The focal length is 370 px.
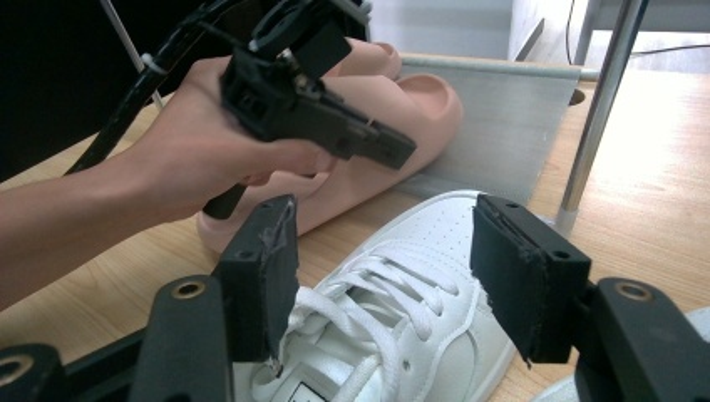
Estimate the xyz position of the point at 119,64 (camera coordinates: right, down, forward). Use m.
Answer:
(-0.711, -0.412, 1.097)

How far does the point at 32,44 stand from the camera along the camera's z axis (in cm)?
93.7

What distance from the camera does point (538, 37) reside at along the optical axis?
2.039 meters

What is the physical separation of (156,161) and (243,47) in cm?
7.6

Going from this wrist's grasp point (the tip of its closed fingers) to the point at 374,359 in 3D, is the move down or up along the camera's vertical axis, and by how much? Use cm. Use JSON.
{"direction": "down", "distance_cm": 4.5}

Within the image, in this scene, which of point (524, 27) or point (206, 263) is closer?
point (206, 263)

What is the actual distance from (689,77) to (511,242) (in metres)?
0.458

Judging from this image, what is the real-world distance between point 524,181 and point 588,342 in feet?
0.852

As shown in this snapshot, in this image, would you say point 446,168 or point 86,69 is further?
point 86,69

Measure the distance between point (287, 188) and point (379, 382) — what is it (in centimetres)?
19.4

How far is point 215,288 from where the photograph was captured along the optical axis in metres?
0.069

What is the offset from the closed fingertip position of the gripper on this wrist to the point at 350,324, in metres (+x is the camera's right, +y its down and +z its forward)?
(-0.010, 0.040, 0.025)

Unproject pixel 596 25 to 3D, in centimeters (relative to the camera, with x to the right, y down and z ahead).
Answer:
(94.9, -68.1, 141.1)

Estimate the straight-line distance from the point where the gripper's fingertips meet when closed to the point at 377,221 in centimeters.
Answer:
18.6

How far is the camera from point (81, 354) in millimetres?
249

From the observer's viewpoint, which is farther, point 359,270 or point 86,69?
point 86,69

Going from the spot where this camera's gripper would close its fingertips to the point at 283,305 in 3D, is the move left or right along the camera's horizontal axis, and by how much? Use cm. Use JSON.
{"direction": "left", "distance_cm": 2.6}

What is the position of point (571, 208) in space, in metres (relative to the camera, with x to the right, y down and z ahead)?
(0.143, 0.005, 0.238)

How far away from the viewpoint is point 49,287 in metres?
0.303

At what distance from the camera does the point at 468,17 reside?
158.7cm

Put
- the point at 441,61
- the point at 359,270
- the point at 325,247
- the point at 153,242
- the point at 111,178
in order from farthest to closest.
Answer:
1. the point at 441,61
2. the point at 153,242
3. the point at 325,247
4. the point at 111,178
5. the point at 359,270

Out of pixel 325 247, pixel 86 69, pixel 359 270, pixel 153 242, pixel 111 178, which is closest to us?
pixel 359 270

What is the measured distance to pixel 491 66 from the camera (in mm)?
466

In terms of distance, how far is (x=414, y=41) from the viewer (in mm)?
1787

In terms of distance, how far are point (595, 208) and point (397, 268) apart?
19.1 cm

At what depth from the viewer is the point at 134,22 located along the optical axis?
3.634 ft

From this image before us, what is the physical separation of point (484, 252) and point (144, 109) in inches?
23.68
